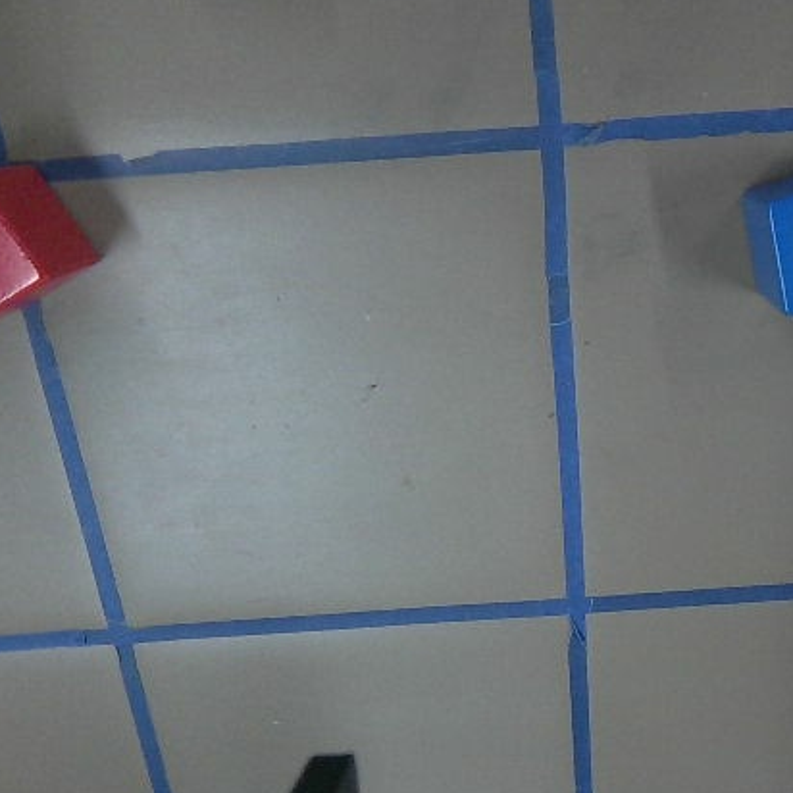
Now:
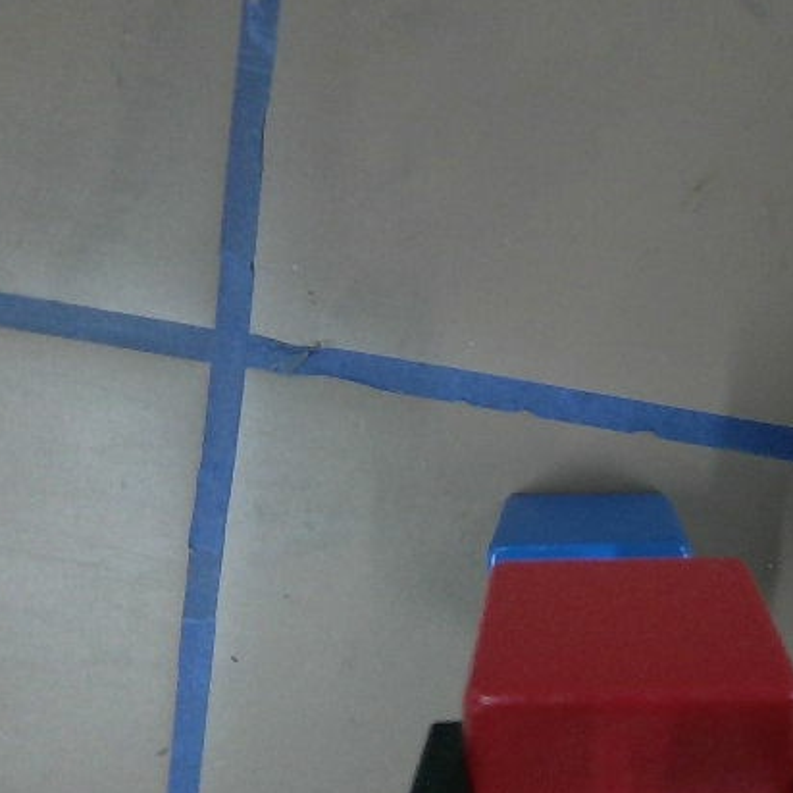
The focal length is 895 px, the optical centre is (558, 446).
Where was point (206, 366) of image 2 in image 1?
[538, 152]
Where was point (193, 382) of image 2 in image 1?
[532, 164]
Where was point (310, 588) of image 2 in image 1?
[627, 284]
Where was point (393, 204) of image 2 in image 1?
[640, 12]
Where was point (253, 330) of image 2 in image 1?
[564, 120]
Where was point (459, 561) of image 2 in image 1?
[718, 243]
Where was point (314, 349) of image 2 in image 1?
[605, 123]
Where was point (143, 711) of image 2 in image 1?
[534, 391]
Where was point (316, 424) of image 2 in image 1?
[614, 173]
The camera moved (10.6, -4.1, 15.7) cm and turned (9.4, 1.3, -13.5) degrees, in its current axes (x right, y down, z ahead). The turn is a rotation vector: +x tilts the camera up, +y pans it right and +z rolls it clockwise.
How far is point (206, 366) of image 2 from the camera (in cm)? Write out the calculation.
Match in image 1: (538, 152)
Lens distortion: small
Without the rotation = (538, 152) rotated by (-9.4, -1.3, 13.5) degrees = (569, 307)
Shift in x = 569 - 206 = 363 px
Pixels from centre = 569 - 558 = 11 px
Depth = (focal length × move right - pixels from centre × move ahead) / shift = (895 × 10.6 - 11 × 15.7) / 363 = (9487 - 172.7) / 363 = 9314.3 / 363 = 25.7 cm
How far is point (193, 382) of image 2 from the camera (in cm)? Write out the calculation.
Match in image 1: (532, 164)
Lens distortion: small
Without the rotation = (532, 164) rotated by (-9.4, -1.3, 13.5) degrees = (560, 317)
Shift in x = 560 - 193 = 367 px
Pixels from centre = 560 - 558 = 2 px
Depth = (focal length × move right - pixels from centre × move ahead) / shift = (895 × 10.6 - 2 × 15.7) / 367 = (9487 - 31.4) / 367 = 9455.6 / 367 = 25.8 cm
